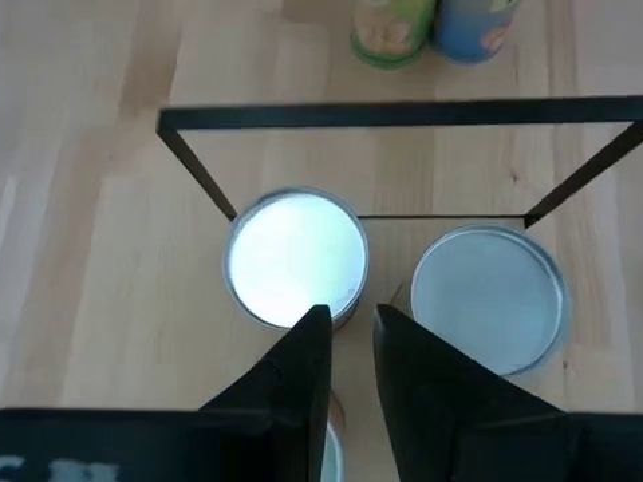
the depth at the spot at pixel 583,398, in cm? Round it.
31 cm
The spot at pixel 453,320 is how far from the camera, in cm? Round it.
19 cm
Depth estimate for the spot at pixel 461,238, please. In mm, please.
199 mm
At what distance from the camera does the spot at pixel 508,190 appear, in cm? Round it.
35 cm
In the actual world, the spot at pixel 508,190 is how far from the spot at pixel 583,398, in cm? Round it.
16 cm
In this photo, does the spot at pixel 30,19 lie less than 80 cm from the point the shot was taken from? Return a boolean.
True
